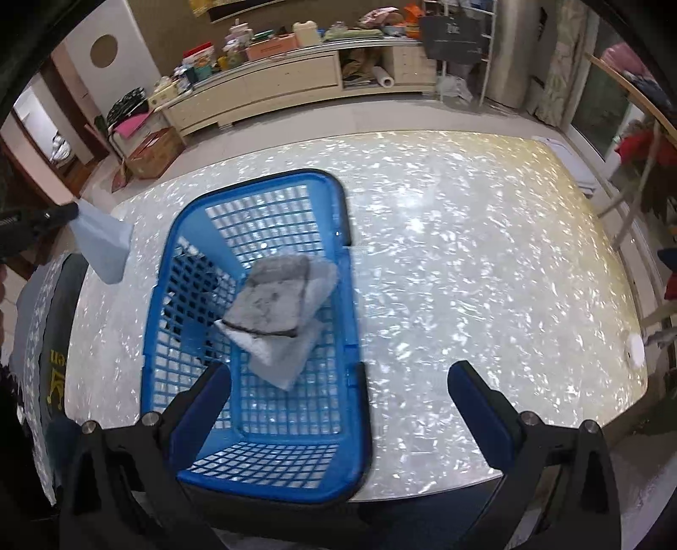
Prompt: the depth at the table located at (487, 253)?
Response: Approx. 32.2 cm.

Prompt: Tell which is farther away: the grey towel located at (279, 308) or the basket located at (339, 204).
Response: The grey towel.

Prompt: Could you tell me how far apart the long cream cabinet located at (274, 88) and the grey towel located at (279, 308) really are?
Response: Approx. 157.3 cm.

